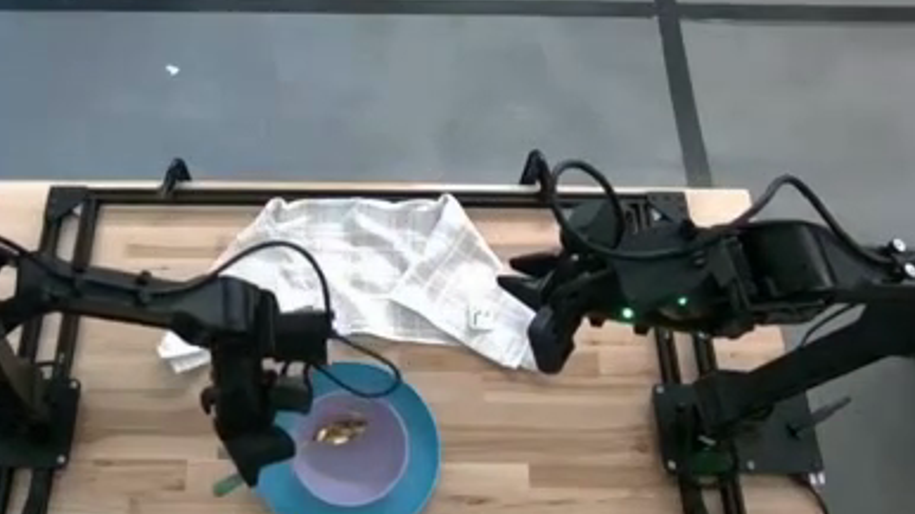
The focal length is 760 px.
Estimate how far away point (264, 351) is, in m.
0.795
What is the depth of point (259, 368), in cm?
85.0
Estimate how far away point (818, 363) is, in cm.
80.0
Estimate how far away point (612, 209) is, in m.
0.628
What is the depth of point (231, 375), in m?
0.836
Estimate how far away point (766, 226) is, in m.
0.589
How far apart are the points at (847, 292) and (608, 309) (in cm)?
17.4
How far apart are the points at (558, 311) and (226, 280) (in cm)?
33.6
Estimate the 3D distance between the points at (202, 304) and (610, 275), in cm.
38.5
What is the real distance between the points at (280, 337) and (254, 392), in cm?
7.2
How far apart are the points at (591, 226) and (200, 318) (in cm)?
37.6
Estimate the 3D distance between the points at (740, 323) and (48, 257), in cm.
59.9
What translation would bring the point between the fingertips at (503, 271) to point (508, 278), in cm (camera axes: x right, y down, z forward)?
0.0, 0.8, -2.3
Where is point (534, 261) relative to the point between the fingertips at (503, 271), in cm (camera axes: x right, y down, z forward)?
2.7, -0.8, -1.4
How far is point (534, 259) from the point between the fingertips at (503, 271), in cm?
3.3
